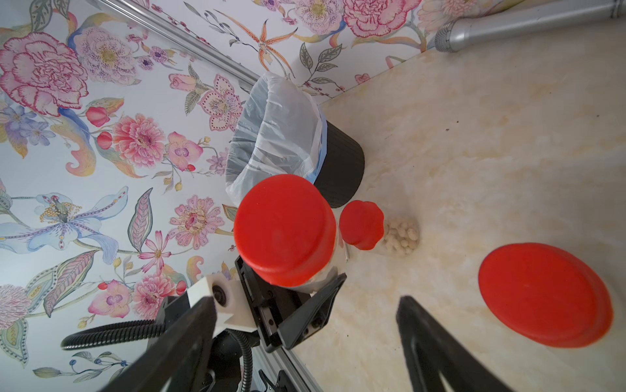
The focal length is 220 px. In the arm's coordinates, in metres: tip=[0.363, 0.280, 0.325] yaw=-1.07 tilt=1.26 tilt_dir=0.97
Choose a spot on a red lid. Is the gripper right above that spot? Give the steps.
Red lid: at (285, 234)
Where the gripper would land: (531, 327)
Error right in the picture ≈ -0.022 m
Error up in the picture ≈ 0.039 m
Picture right, in the arm's axes = (cos(yaw), sin(yaw)) = (cos(-1.07), sin(-1.07)) = (0.480, -0.877)
Picture up, in the arm's axes = (-sin(yaw), cos(yaw)) = (0.877, 0.480)
Move = error right · picture right + error up · picture up = -0.022 · (0.480, -0.877) + 0.039 · (0.877, 0.480) = (0.024, 0.038) m
Goal = tip + move = (0.363, 0.280) + (0.024, 0.038) = (0.387, 0.318) m
Length of the move = √(0.024² + 0.038²) = 0.045 m
Lined up (within 0.02 m)? 0.045 ≥ 0.02, so no
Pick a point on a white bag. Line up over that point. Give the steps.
White bag: at (288, 135)
Where the gripper would land: (531, 327)
Error right in the picture ≈ -0.153 m
Error up in the picture ≈ 0.256 m
Picture right, in the arm's axes = (cos(yaw), sin(yaw)) = (cos(-1.07), sin(-1.07)) = (0.480, -0.877)
Picture up, in the arm's axes = (-sin(yaw), cos(yaw)) = (0.877, 0.480)
Move = error right · picture right + error up · picture up = -0.153 · (0.480, -0.877) + 0.256 · (0.877, 0.480) = (0.151, 0.257) m
Goal = tip + move = (0.363, 0.280) + (0.151, 0.257) = (0.514, 0.537) m
Length of the move = √(0.151² + 0.257²) = 0.298 m
Lined up before the move (within 0.02 m)? 0.298 ≥ 0.02, so no
